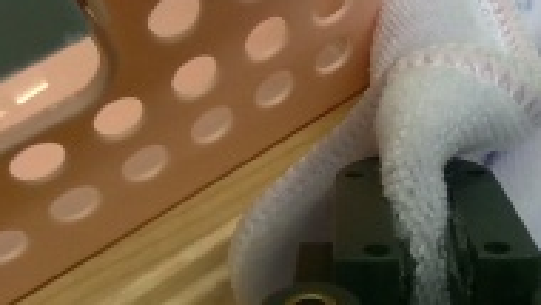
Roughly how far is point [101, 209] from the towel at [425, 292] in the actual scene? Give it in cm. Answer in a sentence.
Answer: A straight line from point [101, 209] to the towel at [425, 292] would be 7.2 cm long.
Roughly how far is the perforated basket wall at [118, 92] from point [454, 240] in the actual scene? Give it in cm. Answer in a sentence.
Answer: A straight line from the perforated basket wall at [118, 92] to point [454, 240] would be 6.0 cm long.
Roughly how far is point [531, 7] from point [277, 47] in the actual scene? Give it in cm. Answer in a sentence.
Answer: A straight line from point [531, 7] to point [277, 47] would be 6.8 cm long.
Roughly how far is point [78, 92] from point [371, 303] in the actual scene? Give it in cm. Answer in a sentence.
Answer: A straight line from point [78, 92] to point [371, 303] would be 5.8 cm long.
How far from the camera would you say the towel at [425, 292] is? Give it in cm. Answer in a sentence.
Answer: The towel at [425, 292] lies at roughly 8.8 cm from the camera.
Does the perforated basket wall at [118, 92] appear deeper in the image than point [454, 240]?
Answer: Yes
